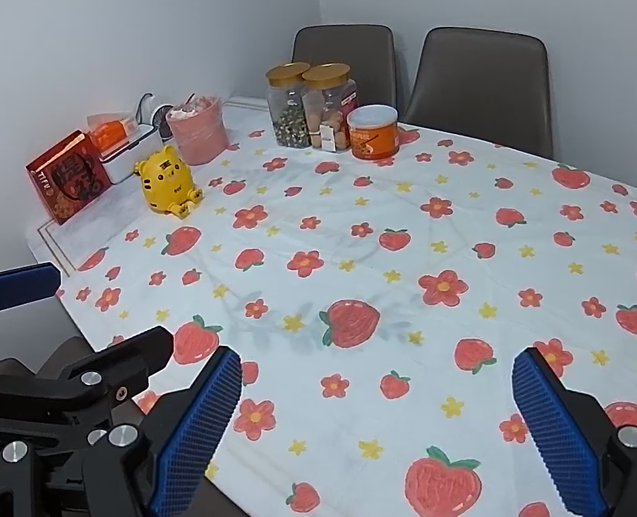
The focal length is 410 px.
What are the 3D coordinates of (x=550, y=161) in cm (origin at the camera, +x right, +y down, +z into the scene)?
(46.0, -19.4, 71.5)

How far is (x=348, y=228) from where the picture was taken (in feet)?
2.239

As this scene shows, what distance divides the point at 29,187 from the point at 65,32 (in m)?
0.407

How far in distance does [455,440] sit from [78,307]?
26.05 inches

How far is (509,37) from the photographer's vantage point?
3.315ft

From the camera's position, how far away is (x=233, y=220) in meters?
0.761

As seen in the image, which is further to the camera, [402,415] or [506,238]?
[506,238]

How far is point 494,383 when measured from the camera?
434 mm

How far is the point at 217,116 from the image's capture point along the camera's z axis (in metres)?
0.930

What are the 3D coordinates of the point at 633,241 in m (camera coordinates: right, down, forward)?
(0.509, -0.025, 0.528)

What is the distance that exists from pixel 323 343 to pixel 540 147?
3.118 ft

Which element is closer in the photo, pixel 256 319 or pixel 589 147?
pixel 256 319

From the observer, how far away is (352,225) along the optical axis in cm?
68.4

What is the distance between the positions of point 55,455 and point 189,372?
18.62 inches

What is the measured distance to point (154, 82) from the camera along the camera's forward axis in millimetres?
1067

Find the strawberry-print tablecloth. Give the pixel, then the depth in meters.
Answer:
[445,244], 0.613 meters

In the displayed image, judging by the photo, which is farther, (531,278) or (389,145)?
(389,145)

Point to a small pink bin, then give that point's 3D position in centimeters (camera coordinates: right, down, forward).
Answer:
[198,133], at (-28.6, -28.5, 90.5)

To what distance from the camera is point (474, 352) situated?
1.537 ft
